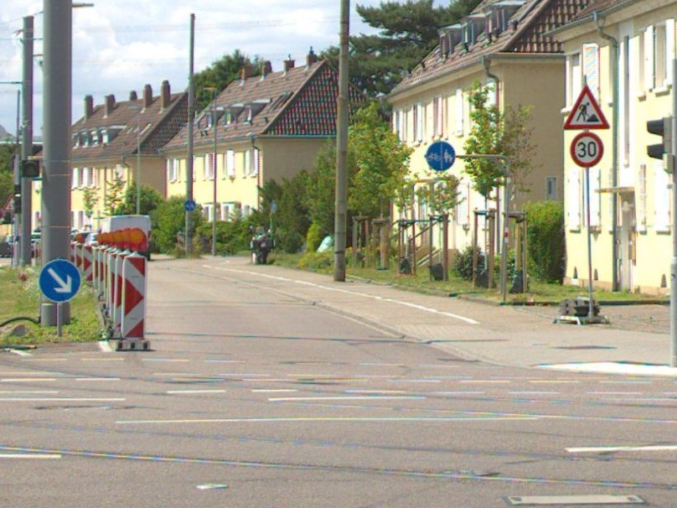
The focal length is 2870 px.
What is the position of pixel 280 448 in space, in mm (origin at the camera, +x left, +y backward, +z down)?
(360, -17971, 1200)

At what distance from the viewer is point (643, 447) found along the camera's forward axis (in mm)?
17852

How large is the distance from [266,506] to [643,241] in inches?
1987

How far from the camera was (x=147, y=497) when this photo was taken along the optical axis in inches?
577

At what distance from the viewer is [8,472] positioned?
16.3 m

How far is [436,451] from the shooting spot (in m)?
18.0

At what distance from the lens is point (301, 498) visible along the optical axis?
48.4 ft

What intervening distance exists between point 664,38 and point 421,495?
4816 centimetres

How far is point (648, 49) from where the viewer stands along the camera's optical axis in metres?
64.0

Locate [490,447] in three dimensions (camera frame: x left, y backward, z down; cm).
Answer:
(-95, -1799, 120)

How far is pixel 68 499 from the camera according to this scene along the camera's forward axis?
14.7 meters

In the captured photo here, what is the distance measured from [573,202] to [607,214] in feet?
8.59

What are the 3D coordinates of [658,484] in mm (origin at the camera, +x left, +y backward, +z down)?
(-1714, -15388, 1226)

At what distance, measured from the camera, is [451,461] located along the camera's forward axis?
17.1m

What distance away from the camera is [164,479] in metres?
15.9

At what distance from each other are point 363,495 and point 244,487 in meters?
0.77

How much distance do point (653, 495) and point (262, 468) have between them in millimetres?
2759
